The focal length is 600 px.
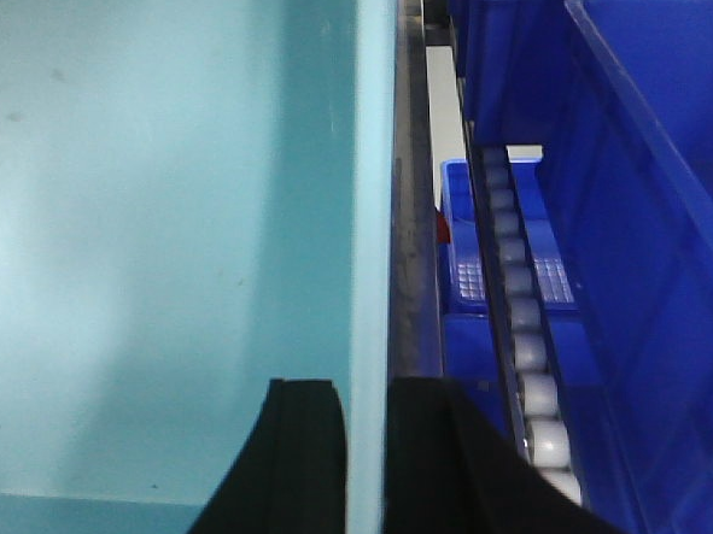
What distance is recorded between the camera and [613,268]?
0.416m

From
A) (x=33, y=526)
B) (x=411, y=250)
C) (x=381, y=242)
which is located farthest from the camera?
(x=411, y=250)

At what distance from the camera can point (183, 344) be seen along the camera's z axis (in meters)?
0.203

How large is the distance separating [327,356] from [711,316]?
19.2 centimetres

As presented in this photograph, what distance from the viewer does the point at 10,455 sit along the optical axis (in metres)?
0.202

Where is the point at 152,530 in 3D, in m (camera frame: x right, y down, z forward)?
(-0.069, 0.090, 0.204)

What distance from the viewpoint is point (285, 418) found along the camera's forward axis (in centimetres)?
10.0

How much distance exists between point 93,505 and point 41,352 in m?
0.056

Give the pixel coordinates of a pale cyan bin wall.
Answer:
(153, 229)

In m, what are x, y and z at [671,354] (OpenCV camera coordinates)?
(0.173, 0.048, 0.329)

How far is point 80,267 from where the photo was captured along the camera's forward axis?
0.656 feet

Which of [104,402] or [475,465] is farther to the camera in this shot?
[104,402]

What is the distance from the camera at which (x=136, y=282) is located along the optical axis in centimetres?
20.2

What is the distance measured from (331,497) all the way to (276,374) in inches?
4.89

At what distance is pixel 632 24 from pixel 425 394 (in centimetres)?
51.3

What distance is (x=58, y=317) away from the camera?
20.1 cm

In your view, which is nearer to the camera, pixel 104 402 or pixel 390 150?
pixel 390 150

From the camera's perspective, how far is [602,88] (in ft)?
1.347
